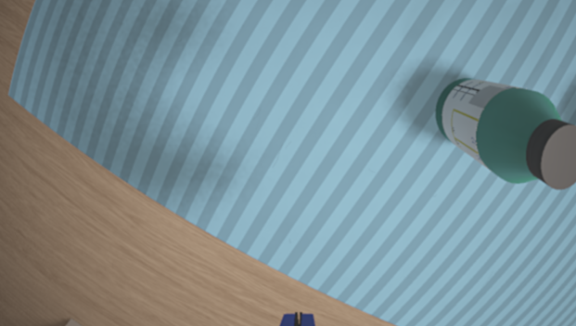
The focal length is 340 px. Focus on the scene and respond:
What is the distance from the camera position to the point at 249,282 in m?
1.092

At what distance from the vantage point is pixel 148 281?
1142 millimetres

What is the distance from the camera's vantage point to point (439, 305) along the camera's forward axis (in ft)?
0.897

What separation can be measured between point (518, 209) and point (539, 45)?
5.46 inches

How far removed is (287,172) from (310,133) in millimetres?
34

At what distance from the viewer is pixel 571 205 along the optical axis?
0.757 feet

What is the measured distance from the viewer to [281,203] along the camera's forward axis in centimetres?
25.6

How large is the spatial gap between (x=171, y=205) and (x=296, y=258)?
11.3 centimetres

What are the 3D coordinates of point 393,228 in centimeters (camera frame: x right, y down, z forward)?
(8.3, 5.1, 25.3)

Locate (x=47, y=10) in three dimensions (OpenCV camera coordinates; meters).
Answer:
(-0.215, -0.134, 0.224)

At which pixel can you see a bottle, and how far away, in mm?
(512, 132), 131 mm

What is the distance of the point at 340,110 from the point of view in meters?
0.230

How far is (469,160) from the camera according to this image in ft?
0.755

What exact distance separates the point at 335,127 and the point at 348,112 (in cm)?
1.4

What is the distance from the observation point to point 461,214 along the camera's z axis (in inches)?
9.60
